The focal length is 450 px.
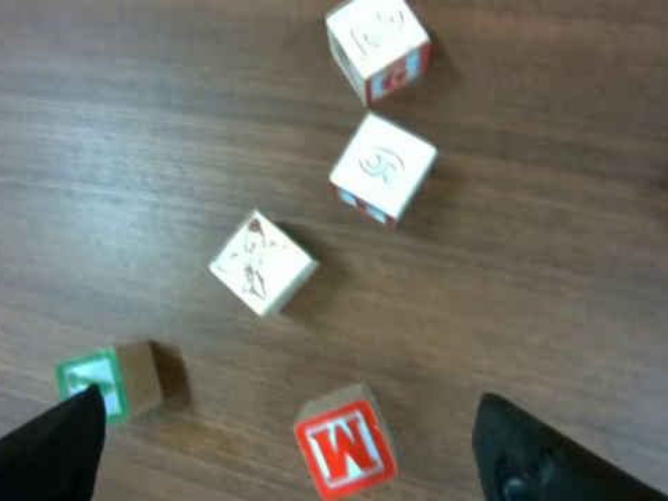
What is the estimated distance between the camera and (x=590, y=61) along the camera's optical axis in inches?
7.83

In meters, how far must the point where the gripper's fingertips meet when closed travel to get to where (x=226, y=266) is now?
0.090

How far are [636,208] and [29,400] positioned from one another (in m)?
0.286

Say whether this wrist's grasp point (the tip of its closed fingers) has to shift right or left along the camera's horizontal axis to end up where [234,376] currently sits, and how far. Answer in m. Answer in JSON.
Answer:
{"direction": "left", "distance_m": 0.035}

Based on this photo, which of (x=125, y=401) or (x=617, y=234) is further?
(x=617, y=234)

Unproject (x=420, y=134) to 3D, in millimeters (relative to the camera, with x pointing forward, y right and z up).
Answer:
(202, 37, 51)

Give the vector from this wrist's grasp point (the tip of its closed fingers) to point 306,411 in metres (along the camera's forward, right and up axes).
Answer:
(0.089, -0.002, -0.031)

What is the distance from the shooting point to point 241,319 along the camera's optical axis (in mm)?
202

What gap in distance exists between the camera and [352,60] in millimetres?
176

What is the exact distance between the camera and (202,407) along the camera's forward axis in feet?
0.657

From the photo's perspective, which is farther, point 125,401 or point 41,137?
point 41,137

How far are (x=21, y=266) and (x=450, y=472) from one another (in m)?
0.223

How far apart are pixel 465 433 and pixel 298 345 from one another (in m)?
0.078

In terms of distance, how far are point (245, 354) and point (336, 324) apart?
0.043 m

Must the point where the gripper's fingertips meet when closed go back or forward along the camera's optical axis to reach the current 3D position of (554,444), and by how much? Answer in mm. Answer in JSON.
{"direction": "back", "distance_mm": 21}

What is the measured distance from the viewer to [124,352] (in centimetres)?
18.2

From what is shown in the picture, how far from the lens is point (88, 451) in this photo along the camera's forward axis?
0.084m

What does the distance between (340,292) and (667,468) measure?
141mm

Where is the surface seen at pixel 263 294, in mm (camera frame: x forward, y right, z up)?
(171, -27, -17)

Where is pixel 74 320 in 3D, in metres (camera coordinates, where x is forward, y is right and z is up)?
(0.208, -0.127, -0.034)

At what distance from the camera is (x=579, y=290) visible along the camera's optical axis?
7.56 inches

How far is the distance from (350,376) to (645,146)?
153 mm

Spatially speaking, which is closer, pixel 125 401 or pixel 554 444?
pixel 554 444

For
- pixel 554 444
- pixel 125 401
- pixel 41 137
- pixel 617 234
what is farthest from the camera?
pixel 41 137

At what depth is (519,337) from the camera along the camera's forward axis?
19.2 cm

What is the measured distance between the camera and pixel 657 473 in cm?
18.5

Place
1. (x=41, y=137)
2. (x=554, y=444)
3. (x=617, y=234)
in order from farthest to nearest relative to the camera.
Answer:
(x=41, y=137), (x=617, y=234), (x=554, y=444)
